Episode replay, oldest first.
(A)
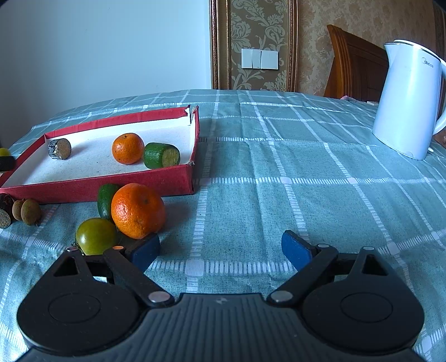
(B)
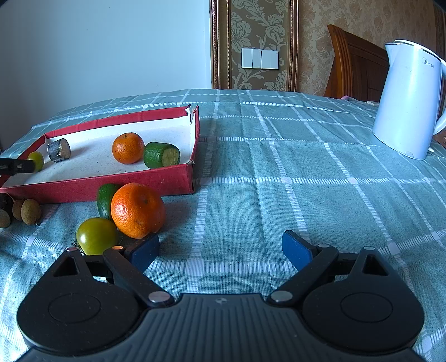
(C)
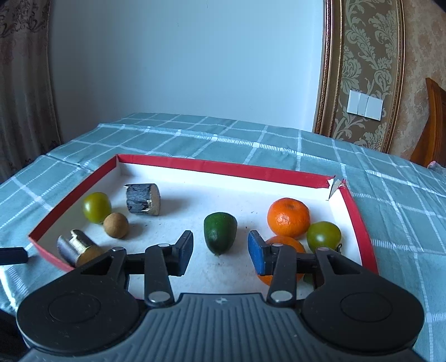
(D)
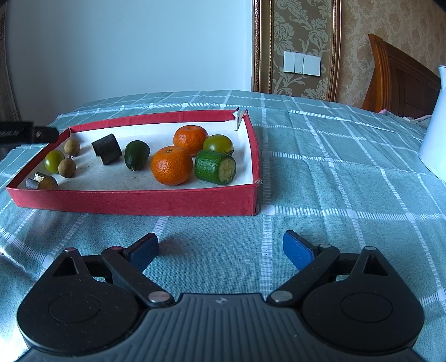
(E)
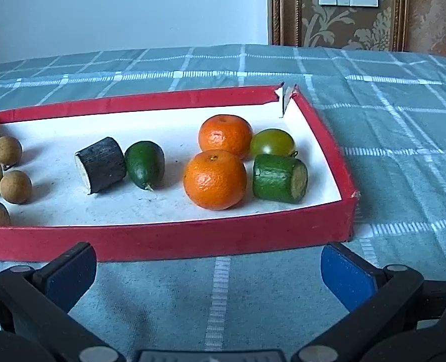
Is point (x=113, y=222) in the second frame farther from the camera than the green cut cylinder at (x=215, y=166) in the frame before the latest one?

No

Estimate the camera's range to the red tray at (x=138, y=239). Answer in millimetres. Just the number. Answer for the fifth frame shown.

201

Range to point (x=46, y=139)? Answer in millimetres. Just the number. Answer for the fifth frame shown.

337

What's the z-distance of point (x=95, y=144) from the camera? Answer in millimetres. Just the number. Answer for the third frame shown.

408

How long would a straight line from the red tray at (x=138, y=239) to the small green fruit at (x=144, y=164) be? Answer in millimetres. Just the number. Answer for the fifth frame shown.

77

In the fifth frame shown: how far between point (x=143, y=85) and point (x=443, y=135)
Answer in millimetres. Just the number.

371

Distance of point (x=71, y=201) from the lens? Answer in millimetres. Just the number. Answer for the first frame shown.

188

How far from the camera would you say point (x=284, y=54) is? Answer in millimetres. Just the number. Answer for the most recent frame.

580

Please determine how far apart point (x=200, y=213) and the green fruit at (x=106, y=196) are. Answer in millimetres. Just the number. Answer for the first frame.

84

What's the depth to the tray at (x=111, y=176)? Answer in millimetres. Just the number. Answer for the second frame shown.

173

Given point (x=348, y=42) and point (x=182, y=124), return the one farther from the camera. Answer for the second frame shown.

point (x=348, y=42)

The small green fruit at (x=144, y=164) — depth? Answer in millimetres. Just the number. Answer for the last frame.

264

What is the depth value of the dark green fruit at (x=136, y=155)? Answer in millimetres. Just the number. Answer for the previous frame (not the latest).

222

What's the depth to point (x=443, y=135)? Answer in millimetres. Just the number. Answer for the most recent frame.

336

